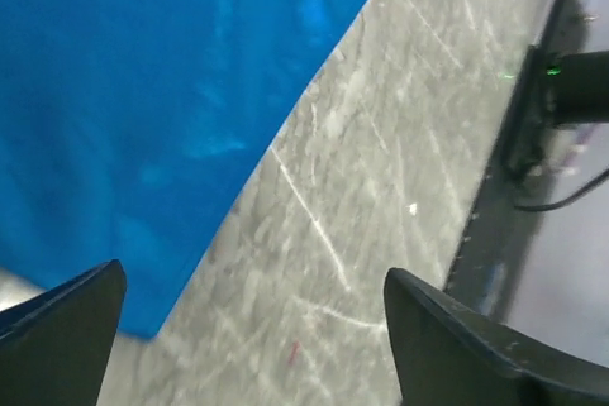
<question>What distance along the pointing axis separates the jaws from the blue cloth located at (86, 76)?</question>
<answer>8.5 centimetres.</answer>
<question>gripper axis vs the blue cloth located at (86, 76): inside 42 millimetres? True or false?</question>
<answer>False.</answer>
